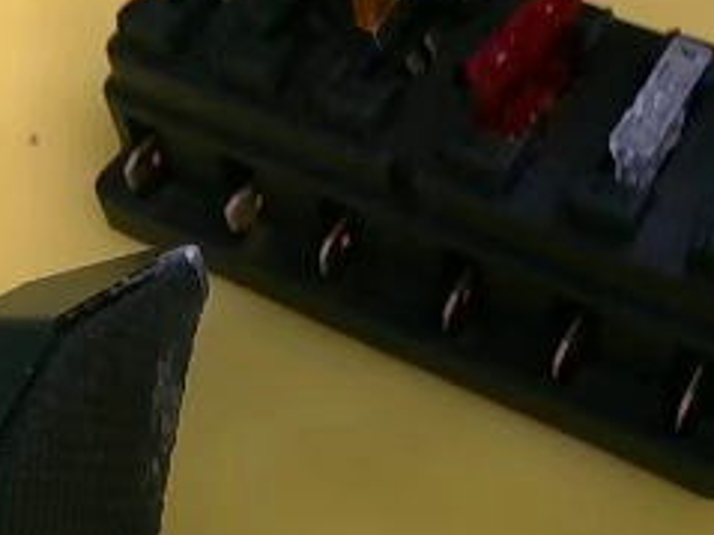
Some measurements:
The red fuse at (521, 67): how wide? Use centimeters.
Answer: ~1.1 centimeters
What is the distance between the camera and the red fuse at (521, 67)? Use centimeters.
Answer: ~14.0 centimeters
